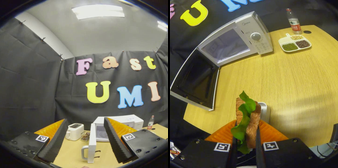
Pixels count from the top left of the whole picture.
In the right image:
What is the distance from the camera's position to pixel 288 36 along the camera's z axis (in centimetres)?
42.6

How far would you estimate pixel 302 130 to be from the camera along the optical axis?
19.5cm

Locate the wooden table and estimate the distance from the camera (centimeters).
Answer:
[300, 87], 27.0 centimeters

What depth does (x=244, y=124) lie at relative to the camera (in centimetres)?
10.6

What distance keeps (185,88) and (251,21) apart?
0.409 metres

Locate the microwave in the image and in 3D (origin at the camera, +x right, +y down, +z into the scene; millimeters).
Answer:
(233, 43), at (-122, -288, 477)

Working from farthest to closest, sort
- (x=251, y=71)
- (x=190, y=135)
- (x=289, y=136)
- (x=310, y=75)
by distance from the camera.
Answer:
1. (x=190, y=135)
2. (x=251, y=71)
3. (x=310, y=75)
4. (x=289, y=136)

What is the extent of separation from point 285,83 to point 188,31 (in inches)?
38.30

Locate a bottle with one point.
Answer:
[293, 20]

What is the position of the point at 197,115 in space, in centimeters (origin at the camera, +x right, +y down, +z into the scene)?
(-34.7, 22.6, 42.1)

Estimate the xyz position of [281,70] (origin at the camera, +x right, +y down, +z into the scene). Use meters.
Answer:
(0.116, -0.064, 0.343)

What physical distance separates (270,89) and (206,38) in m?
0.433

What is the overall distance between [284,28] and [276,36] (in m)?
0.156

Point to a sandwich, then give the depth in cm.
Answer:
(246, 120), 11.2 cm

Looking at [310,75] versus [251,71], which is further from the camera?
[251,71]

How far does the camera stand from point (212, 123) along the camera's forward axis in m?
0.342

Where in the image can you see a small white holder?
(264, 111)

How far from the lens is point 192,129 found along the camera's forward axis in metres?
0.794

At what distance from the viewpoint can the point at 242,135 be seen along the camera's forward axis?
92 millimetres

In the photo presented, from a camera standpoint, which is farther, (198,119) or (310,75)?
(198,119)

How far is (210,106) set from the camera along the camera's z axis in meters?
0.367

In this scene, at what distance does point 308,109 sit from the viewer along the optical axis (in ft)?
0.730
